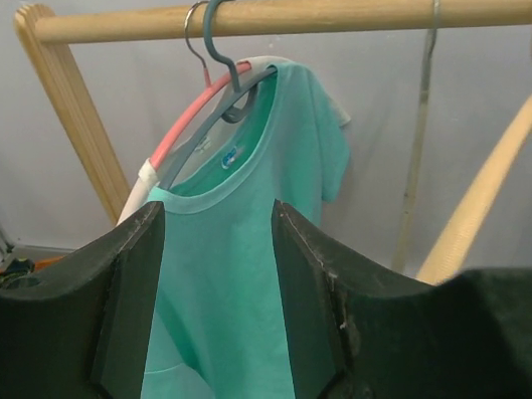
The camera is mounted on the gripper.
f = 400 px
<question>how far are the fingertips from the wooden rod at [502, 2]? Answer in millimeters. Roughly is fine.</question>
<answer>229</answer>
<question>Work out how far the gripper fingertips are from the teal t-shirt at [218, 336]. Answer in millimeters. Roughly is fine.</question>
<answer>310</answer>
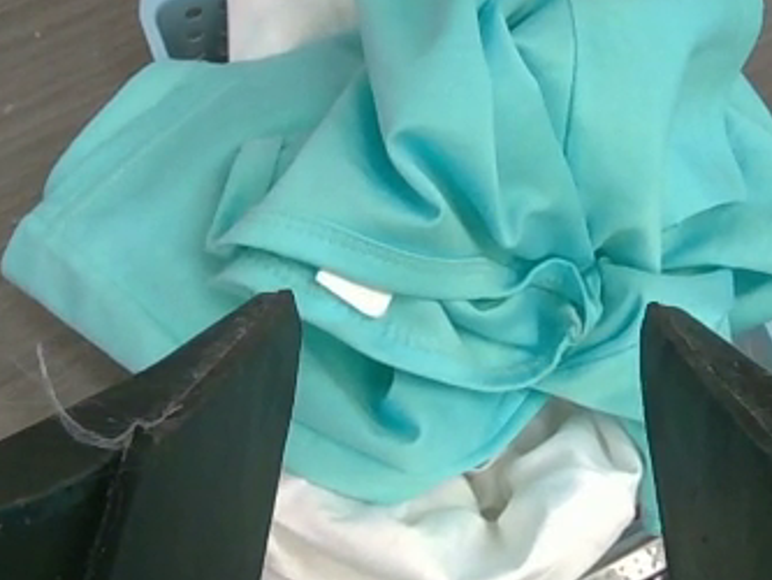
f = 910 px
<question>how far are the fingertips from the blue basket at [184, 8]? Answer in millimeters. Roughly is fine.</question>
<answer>284</answer>
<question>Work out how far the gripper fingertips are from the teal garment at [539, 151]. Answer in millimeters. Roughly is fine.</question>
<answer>147</answer>
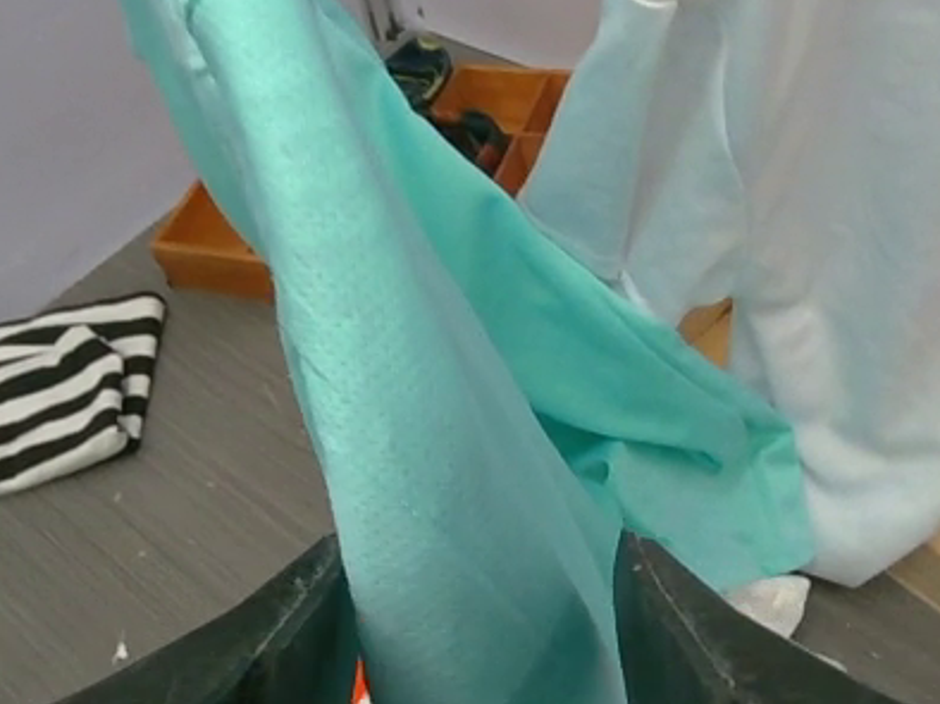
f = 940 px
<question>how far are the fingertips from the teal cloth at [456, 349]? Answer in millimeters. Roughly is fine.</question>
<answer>37</answer>
